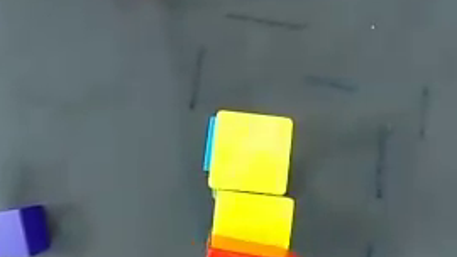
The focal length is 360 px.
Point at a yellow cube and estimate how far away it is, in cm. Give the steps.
Location: (251, 147)
Edges: (211, 149), (290, 158)
Span in the image = sqrt((290 - 211)^2 + (158 - 149)^2) = 80 px
True span: about 3.0 cm
Distance from the camera = focal length * true span / span in the image = 360 * 3.0 / 80 = 13.5 cm
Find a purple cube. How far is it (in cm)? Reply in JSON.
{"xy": [17, 230], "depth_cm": 17.8}
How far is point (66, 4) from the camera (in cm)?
21.8
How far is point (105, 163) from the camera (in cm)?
21.5
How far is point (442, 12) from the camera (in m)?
0.247
